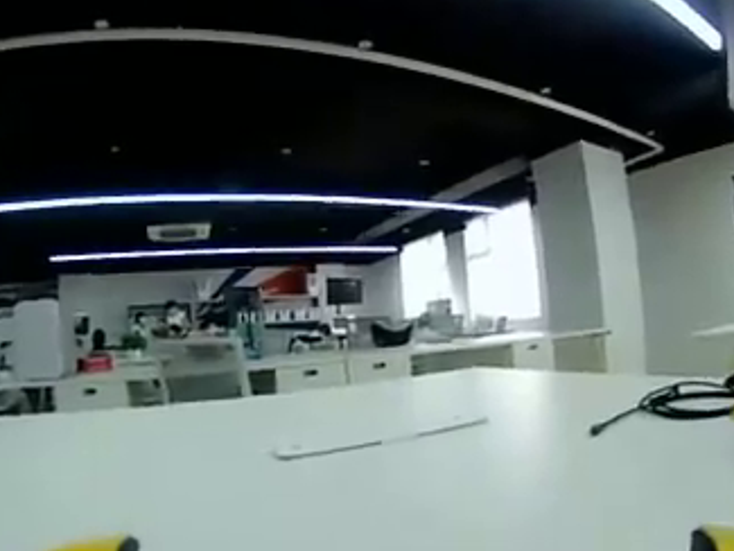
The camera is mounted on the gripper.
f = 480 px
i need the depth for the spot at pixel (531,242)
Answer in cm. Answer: around 568.3 cm
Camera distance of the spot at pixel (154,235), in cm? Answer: around 577.7 cm
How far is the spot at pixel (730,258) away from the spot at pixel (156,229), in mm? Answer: around 6706 mm
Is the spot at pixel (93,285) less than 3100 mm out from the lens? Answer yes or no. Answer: no
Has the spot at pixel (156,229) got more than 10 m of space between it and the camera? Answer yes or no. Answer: no
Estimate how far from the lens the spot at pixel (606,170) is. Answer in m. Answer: around 4.487 m
